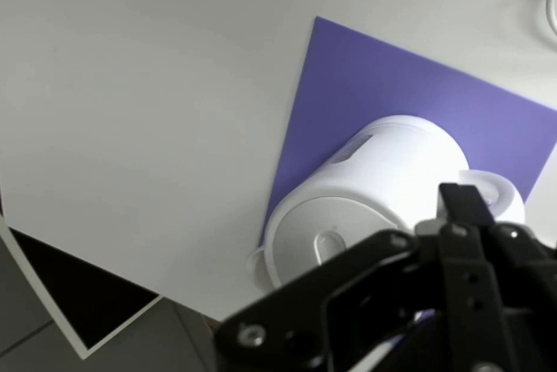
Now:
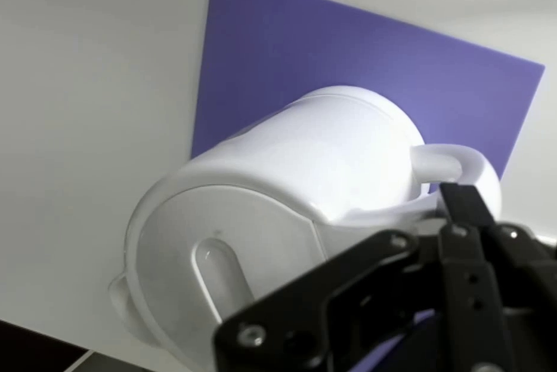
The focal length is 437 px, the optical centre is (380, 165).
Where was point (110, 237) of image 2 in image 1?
[206, 214]
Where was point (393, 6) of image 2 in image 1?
[453, 59]
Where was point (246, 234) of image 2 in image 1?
[352, 231]
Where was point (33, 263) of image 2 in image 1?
[141, 229]
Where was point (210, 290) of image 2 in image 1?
hidden
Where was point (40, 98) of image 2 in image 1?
[165, 102]
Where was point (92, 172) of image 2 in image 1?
[198, 163]
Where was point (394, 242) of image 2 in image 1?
on the gripper
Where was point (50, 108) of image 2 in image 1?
[172, 110]
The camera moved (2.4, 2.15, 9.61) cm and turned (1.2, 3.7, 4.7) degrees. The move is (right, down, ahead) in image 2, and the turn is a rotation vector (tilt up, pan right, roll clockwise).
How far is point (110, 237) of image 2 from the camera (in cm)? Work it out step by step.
Same point in image 1: (206, 214)
Lens distortion: small
Corrected for the turn = (206, 214) rotated by (-1.2, -3.7, -4.7) degrees = (177, 241)
Shift in x = 177 - 110 = 67 px
Pixels from centre = 177 - 380 = -203 px
Depth = (focal length × move right - pixels from centre × move ahead) / shift = (437 × 2.4 - (-203) × 9.61) / 67 = (1048.8 - (-1950.83)) / 67 = 2999.63 / 67 = 44.8 cm
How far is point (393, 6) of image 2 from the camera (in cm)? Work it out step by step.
Same point in image 1: (453, 59)
Lens distortion: small
Corrected for the turn = (453, 59) rotated by (-1.2, -3.7, -4.7) degrees = (416, 65)
Shift in y = 65 - 6 = 59 px
Pixels from centre = 65 - 165 = -100 px
Depth = (focal length × move down - pixels from centre × move ahead) / shift = (437 × 2.15 - (-100) × 9.61) / 59 = (939.55 - (-961)) / 59 = 1900.55 / 59 = 32.2 cm
